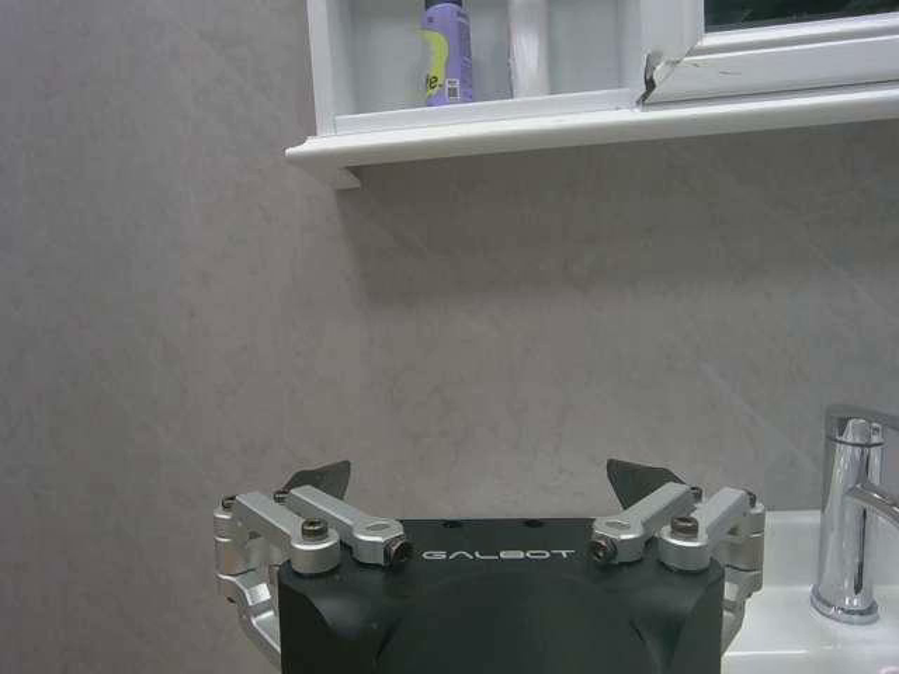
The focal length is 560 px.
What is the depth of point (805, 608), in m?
0.513
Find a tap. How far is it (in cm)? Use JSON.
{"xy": [857, 497], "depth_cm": 47.2}
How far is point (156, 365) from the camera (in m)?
0.626
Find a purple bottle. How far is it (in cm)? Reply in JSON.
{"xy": [444, 24], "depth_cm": 48.4}
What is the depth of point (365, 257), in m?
0.590
